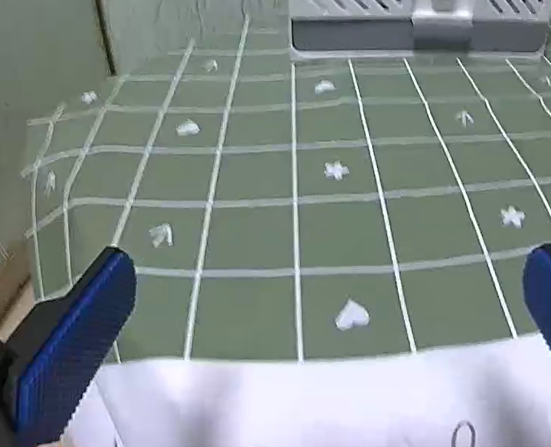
1. Work out how far the green checked table located at (404, 183) is from the camera's viewpoint.
Around 26.8 centimetres.
